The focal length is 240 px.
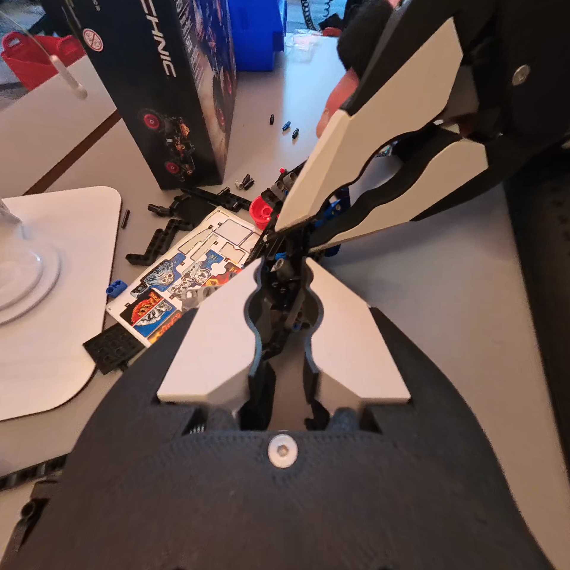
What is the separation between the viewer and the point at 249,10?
1.098ft

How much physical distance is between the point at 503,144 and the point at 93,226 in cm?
32.2

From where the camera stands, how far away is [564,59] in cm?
8.9

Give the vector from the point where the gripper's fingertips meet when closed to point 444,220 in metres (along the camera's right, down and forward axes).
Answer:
(0.167, -0.052, 0.099)

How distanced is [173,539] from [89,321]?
210 mm

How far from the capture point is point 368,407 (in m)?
0.062

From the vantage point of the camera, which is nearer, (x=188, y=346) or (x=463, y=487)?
(x=463, y=487)

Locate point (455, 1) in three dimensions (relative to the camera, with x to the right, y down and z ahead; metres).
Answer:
(0.056, -0.093, 0.078)

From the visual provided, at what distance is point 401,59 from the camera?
0.087 metres

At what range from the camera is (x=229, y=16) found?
331mm

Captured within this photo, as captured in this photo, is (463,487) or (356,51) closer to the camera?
(463,487)

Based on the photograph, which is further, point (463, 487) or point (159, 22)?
point (159, 22)

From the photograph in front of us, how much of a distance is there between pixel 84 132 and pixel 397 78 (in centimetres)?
40.9

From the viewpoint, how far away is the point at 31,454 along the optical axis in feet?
0.510

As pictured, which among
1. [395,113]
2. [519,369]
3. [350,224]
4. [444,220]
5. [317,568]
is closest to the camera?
[317,568]

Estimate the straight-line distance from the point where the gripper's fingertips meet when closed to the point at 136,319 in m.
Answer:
0.137

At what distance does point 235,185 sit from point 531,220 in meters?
0.302

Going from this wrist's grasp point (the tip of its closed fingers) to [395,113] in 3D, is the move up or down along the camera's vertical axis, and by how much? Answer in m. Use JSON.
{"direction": "up", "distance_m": 0.054}

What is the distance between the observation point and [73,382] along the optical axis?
0.566ft

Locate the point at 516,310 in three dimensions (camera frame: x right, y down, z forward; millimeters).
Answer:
(196, 22, 203)

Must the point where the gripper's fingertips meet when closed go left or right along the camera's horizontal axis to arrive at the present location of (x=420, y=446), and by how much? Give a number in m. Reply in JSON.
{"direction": "right", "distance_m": 0.030}

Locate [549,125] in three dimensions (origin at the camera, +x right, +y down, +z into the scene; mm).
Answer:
(114, -69, 104)

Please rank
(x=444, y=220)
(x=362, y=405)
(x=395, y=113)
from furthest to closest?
(x=444, y=220) → (x=395, y=113) → (x=362, y=405)

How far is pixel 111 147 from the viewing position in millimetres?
306

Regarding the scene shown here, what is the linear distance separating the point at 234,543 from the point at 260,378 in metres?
0.120

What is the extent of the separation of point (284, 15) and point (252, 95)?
0.177 m

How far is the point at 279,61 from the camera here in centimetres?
42.0
